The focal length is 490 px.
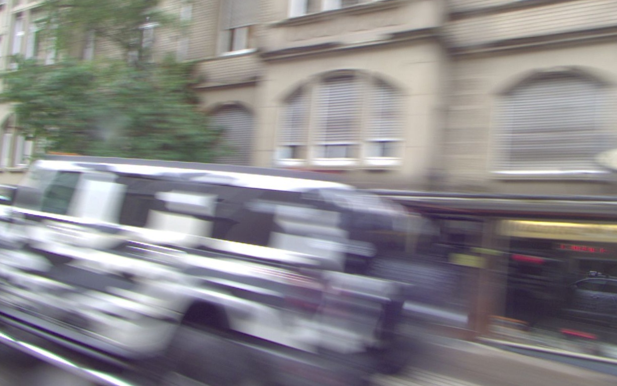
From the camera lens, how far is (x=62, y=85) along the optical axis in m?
9.43

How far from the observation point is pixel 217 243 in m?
3.25

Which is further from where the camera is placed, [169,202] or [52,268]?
[52,268]

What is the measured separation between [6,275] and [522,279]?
26.0 feet

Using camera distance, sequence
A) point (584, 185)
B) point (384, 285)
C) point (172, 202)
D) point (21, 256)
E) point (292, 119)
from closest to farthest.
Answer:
point (384, 285) < point (172, 202) < point (21, 256) < point (584, 185) < point (292, 119)

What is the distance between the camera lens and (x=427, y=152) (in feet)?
32.0

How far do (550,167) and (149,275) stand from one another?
8.16 meters

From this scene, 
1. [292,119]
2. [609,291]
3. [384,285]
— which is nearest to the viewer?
[384,285]

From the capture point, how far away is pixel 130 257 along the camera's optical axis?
3664 millimetres

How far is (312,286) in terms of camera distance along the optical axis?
289 centimetres

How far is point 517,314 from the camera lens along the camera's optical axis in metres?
8.72

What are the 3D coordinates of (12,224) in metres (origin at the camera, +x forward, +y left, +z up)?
(4.44, 2.51, -0.27)

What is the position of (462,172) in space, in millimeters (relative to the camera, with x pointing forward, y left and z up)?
(10028, -3189, 394)

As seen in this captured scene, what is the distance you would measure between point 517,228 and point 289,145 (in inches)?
217

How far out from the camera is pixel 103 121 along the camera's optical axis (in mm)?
9335

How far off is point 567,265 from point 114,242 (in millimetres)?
7714

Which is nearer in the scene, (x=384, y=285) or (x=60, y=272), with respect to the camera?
(x=384, y=285)

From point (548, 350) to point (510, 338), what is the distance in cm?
59

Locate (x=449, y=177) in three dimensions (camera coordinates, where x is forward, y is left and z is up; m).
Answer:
(10.19, -2.96, 0.30)

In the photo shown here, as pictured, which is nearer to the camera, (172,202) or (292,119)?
(172,202)

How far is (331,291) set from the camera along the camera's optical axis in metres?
3.06

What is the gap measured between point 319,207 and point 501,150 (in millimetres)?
7885

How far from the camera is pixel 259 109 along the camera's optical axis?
11.9m
